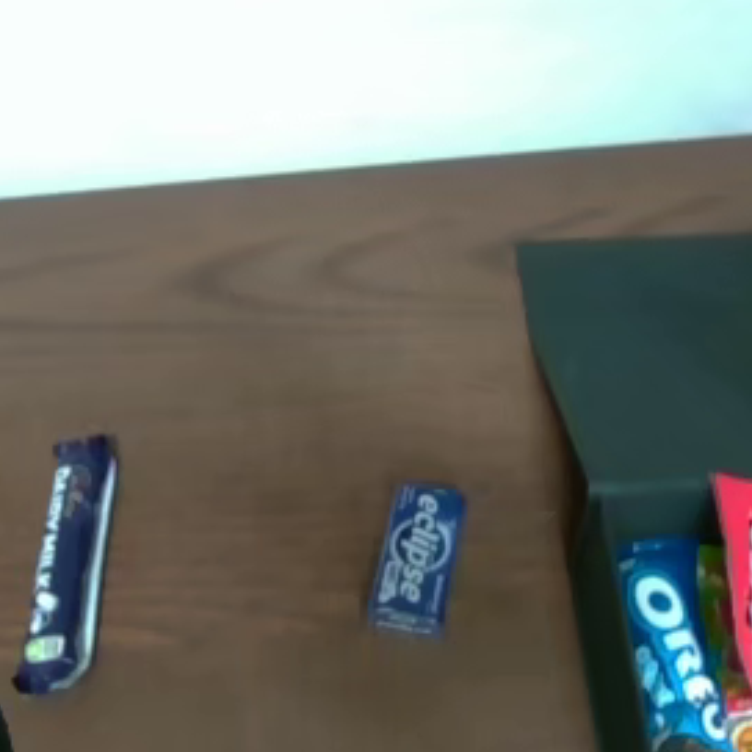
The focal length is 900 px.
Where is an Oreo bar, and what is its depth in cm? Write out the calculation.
Pixel: (416, 570)
Edges: (402, 632), (431, 486)
Span in pixels = sqrt((431 - 402)^2 + (632 - 486)^2) = 149 px
Physical span ≈ 8.0 cm
Depth = focal length * physical span / span in pixels = 900 * 8.0 / 149 = 48.3 cm
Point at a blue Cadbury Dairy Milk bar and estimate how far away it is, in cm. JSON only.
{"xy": [84, 490], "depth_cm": 48.7}
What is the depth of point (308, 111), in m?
0.66
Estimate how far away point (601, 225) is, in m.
0.63
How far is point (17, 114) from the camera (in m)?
0.63
